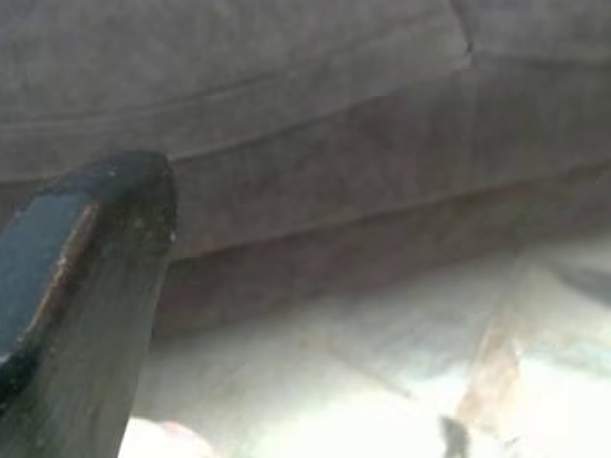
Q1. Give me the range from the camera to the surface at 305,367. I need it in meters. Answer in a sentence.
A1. From where the picture was taken, the surface at 305,367 is about 0.740 m away.

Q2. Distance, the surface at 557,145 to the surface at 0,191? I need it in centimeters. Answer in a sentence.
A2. The actual distance between the surface at 557,145 and the surface at 0,191 is close to 44.8 cm.

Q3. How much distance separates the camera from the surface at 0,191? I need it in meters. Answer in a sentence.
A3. The surface at 0,191 appears at a camera distance of 0.446 m.

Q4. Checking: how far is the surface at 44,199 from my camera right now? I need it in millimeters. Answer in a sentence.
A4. The distance from the camera to the surface at 44,199 is 73 mm.

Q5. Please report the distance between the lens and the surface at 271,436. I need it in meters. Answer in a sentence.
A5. In camera coordinates, the surface at 271,436 has a depth of 0.693 m.

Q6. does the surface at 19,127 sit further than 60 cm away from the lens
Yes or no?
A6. no

